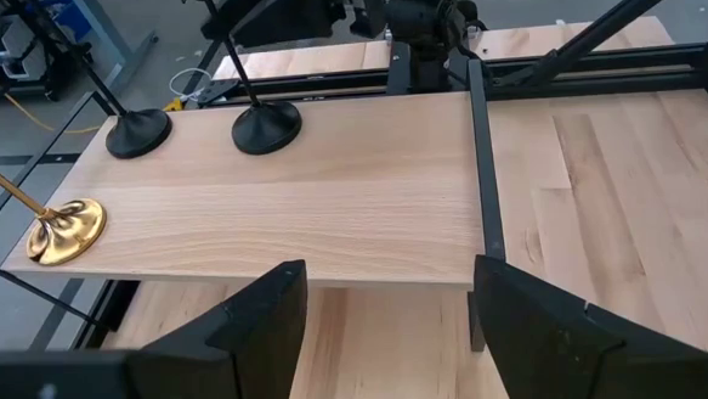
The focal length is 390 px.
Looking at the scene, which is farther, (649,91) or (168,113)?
(649,91)

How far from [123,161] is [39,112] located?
2.62m

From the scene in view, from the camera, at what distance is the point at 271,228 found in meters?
0.31

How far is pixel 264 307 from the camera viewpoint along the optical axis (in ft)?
0.24

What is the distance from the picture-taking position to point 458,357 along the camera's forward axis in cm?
36.2

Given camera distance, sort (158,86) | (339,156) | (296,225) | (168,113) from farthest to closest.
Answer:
(158,86) → (168,113) → (339,156) → (296,225)

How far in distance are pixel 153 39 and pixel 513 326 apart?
3.29m

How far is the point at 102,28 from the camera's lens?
240.7 cm

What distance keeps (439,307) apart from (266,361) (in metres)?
0.35

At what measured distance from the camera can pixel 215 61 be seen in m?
2.46

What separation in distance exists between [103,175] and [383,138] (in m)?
0.28

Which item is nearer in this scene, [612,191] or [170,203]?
[170,203]

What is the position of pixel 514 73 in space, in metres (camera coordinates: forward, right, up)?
(0.552, 0.226, 0.177)

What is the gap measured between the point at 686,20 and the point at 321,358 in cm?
243.7

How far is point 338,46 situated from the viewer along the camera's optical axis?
72.1 centimetres

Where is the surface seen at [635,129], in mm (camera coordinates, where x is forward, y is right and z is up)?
(492, 357, 89)

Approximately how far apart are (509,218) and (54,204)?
466 millimetres

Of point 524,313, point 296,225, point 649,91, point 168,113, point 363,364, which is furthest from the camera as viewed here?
point 649,91

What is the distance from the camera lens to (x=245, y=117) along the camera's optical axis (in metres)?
0.38

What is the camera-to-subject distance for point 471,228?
27.6 cm

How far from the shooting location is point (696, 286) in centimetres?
36.4

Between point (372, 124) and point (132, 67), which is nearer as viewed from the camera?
point (372, 124)

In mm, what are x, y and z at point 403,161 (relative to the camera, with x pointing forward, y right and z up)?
(327, 41, 32)
